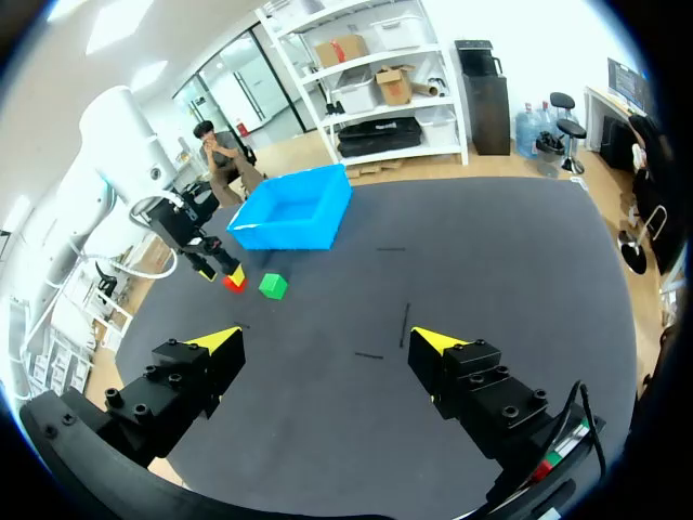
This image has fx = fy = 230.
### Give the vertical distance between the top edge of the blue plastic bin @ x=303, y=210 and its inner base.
7.0 centimetres.

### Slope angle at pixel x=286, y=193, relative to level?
86°.

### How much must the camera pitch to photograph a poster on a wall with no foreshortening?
47°.

